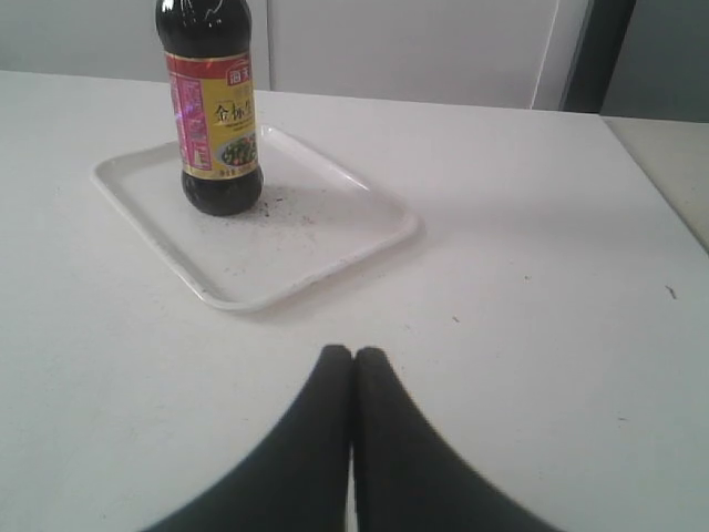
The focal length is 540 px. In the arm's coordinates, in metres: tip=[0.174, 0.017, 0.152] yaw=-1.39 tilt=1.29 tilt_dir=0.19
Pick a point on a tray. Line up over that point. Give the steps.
Tray: pixel (318, 221)
Spot straight below the gripper: below the picture
Error right in the picture ≈ -0.028 m
Error up in the picture ≈ 0.301 m
Picture right, in the arm's axes = (cos(yaw), sin(yaw)) = (cos(-1.39), sin(-1.39)) = (0.180, -0.984)
Picture up, in the arm's axes = (-sin(yaw), cos(yaw)) = (0.984, 0.180)
Move = error right × picture right + error up × picture up = -0.028 × (0.180, -0.984) + 0.301 × (0.984, 0.180) = (0.291, 0.082) m
Target = tip + move = (0.174, 0.017) + (0.291, 0.082) = (0.465, 0.099) m
Distance to move = √(0.291² + 0.082²) = 0.302 m
Lined up already (within 0.02 m)? 0.302 ≥ 0.02, so no
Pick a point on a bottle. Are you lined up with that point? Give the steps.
Bottle: pixel (205, 33)
Spot straight below the gripper: below the picture
Error right in the picture ≈ -0.099 m
Error up in the picture ≈ 0.301 m
Picture right, in the arm's axes = (cos(yaw), sin(yaw)) = (cos(-1.39), sin(-1.39)) = (0.180, -0.984)
Picture up, in the arm's axes = (-sin(yaw), cos(yaw)) = (0.984, 0.180)
Move = error right × picture right + error up × picture up = -0.099 × (0.180, -0.984) + 0.301 × (0.984, 0.180) = (0.278, 0.152) m
Target = tip + move = (0.174, 0.017) + (0.278, 0.152) = (0.452, 0.169) m
Distance to move = √(0.278² + 0.152²) = 0.317 m
Lined up (within 0.02 m)? 0.317 ≥ 0.02, so no
